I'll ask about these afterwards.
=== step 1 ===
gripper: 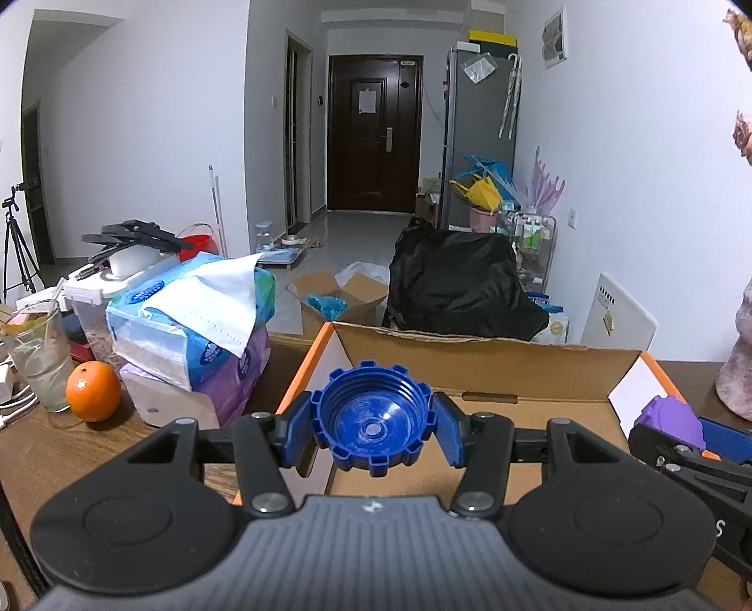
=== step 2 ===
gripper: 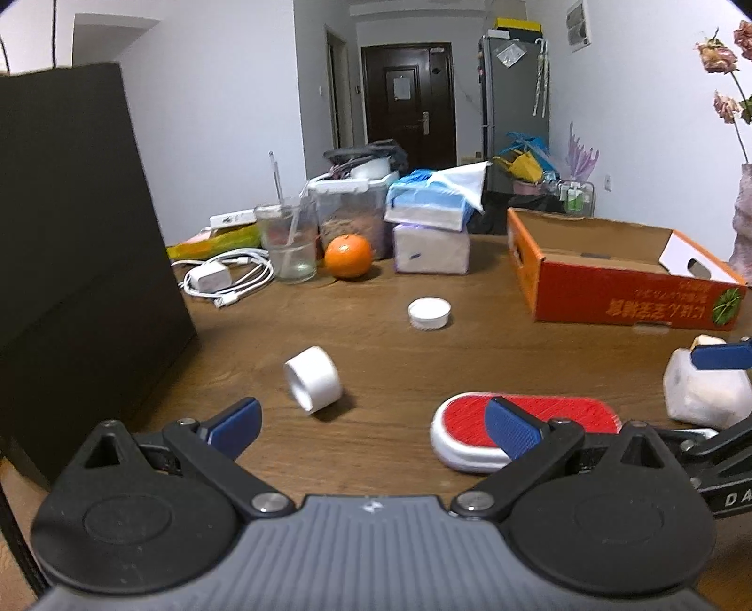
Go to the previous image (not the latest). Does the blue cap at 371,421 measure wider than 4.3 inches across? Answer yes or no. No.
